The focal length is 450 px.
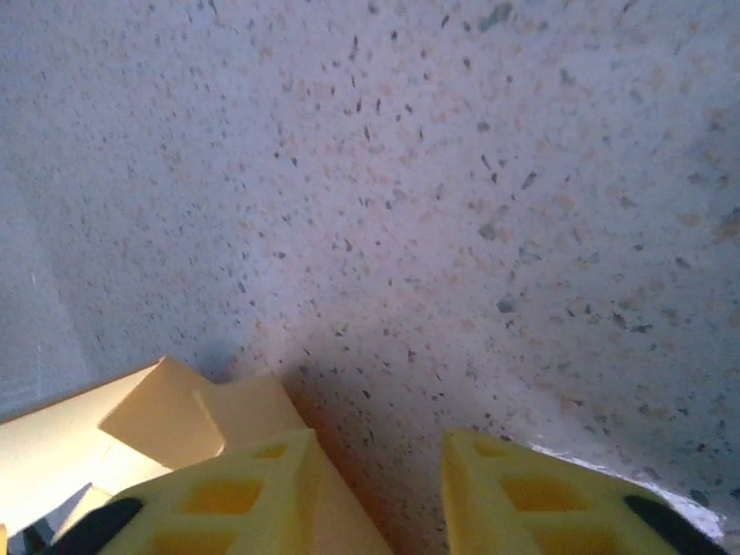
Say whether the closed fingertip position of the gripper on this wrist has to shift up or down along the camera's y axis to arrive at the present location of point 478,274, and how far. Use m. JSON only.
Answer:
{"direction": "up", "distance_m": 0.036}

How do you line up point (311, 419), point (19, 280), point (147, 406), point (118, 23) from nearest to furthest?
1. point (147, 406)
2. point (311, 419)
3. point (118, 23)
4. point (19, 280)

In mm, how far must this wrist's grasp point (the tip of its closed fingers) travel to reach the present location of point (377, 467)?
53

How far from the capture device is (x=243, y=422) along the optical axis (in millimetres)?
133

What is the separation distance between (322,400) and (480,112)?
0.102 meters

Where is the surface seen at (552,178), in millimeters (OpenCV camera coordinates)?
(37, -21, 91)

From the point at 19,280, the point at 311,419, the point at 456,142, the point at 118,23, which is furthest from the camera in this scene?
the point at 19,280

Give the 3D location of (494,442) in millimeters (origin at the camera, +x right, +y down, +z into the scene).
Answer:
(22, 29, 82)

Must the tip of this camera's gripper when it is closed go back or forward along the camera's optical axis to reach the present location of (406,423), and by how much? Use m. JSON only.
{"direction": "forward", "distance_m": 0.037}

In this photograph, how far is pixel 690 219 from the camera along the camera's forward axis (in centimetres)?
7.8

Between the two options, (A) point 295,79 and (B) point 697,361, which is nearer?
(B) point 697,361

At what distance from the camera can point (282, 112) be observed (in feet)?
0.451

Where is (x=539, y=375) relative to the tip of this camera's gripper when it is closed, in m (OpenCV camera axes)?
(0.036, -0.014, 0.008)

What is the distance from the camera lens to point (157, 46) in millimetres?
175

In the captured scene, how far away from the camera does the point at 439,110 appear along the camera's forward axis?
10.4 cm

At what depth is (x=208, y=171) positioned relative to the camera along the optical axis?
0.168 m

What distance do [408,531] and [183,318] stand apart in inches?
5.15

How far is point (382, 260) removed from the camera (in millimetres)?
124

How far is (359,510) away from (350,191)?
0.333 ft

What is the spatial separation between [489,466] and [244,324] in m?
0.121

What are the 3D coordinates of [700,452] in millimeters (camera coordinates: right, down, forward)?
(62, 32, 84)

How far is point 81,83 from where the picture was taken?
226 mm

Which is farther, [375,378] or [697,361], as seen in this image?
[375,378]

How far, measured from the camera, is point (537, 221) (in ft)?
0.312

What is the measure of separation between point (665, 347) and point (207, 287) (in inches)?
6.24
